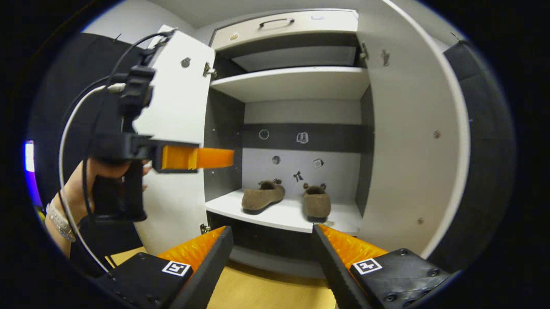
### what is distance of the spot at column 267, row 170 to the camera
696 millimetres

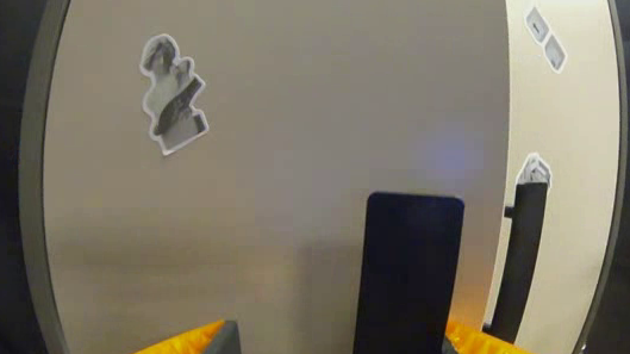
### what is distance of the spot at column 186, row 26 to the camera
164 millimetres

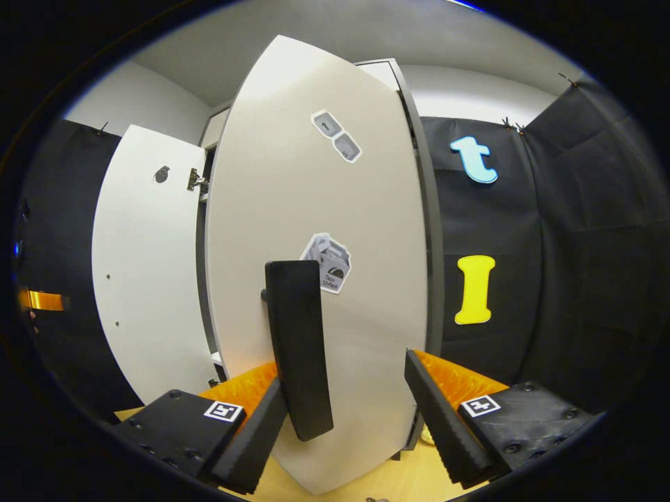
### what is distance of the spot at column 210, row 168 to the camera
501 millimetres

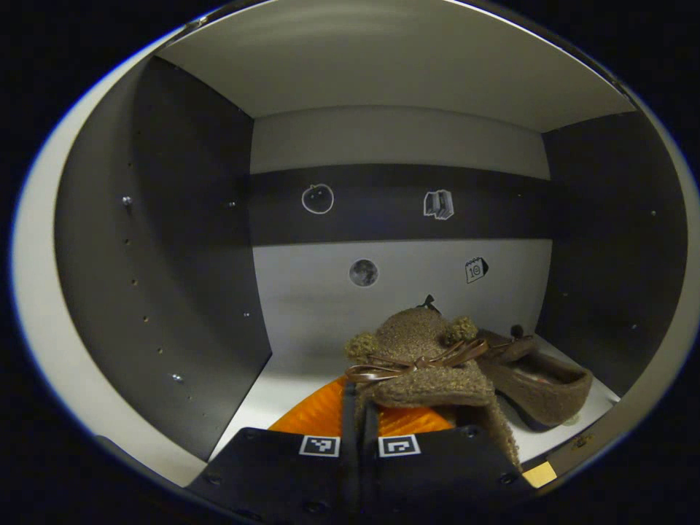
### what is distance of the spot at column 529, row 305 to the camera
337 millimetres

